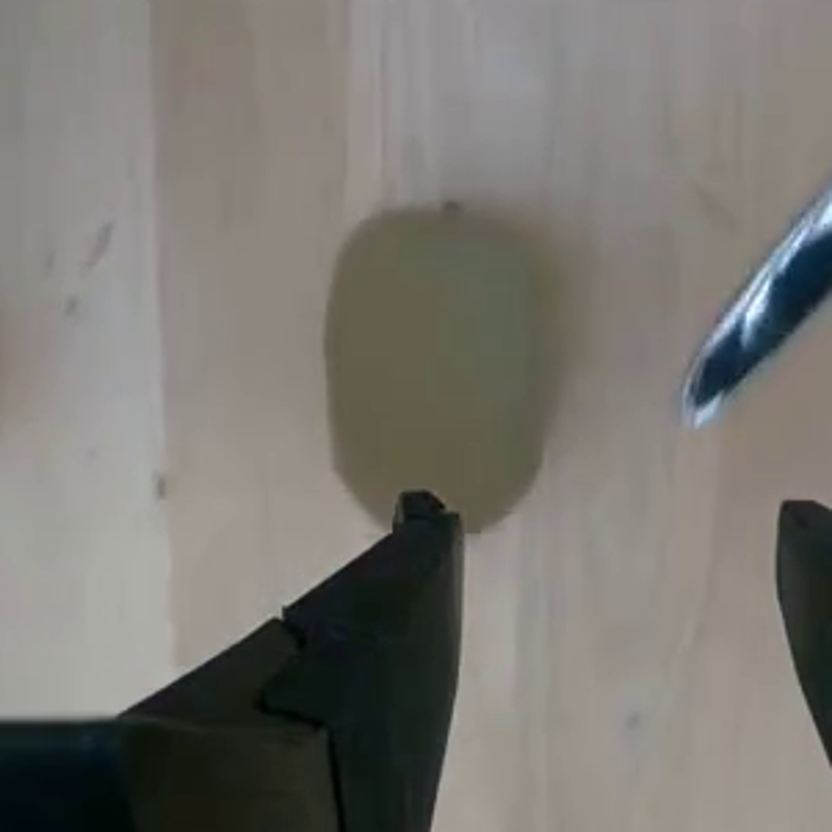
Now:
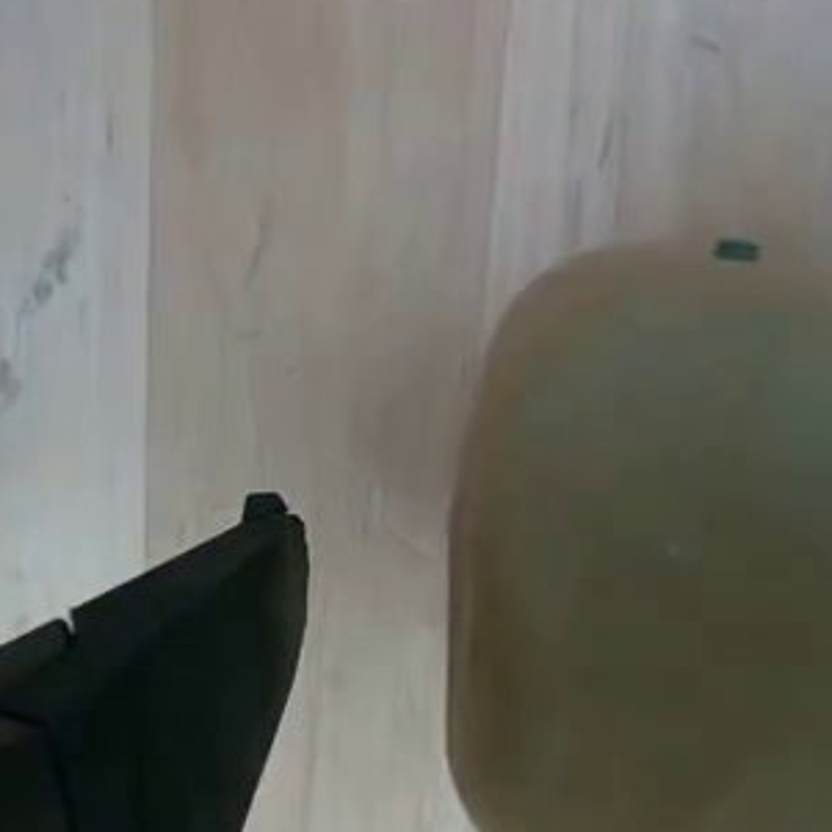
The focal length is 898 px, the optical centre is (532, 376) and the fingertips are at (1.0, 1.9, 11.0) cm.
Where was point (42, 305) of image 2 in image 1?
[97, 263]
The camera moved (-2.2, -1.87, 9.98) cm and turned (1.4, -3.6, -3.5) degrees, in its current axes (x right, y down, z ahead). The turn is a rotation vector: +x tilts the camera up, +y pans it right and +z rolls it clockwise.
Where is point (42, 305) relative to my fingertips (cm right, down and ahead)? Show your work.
In image 1: (97, 263)
Lens distortion: small
Corrected for the turn = (97, 263) rotated by (-1.4, 3.6, 3.5) degrees = (173, 264)
Disparity in x = 173 − 42 = 131 px
Pixels from centre = 173 − 532 = -359 px
Depth = (focal length × move right − pixels from centre × move ahead) ÷ disparity = (898 × (-2.2) − (-359) × 9.98) ÷ 131 = (-1975.6 − (-3582.82)) ÷ 131 = 1607.22 ÷ 131 = 12.3 cm
Right of the camera = (x − centre x) × depth ÷ focal length = (42 − 532) × 12.3 ÷ 898 = -6.7 cm
Down from the camera = (y − centre y) × depth ÷ focal length = (305 − 376) × 12.3 ÷ 898 = -1.0 cm
From the fingertips = (right, down, depth) − fingertips = (-6.7, -1.0, 12.3) − (1.0, 1.9, 11.0) = (-7.7, -2.9, 1.3) cm
Is that point where the fingertips would close? no
